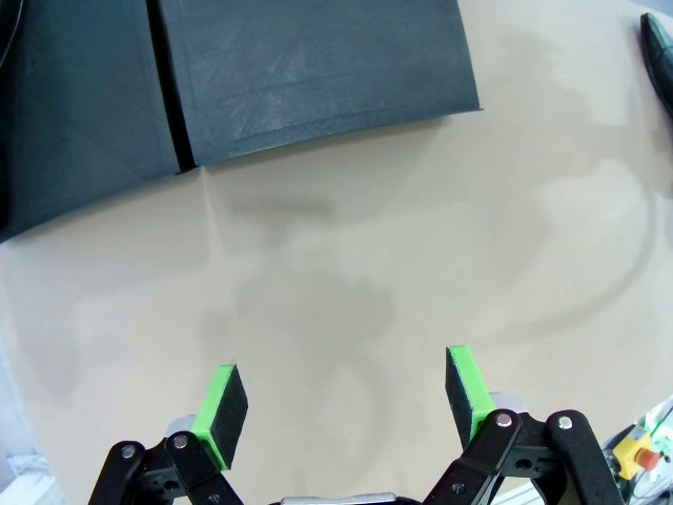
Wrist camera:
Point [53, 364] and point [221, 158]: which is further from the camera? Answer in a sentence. Point [53, 364], it's more distant.
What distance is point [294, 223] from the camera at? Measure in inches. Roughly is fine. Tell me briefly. 12 inches or so.
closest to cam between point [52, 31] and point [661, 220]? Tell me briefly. Looks like point [52, 31].
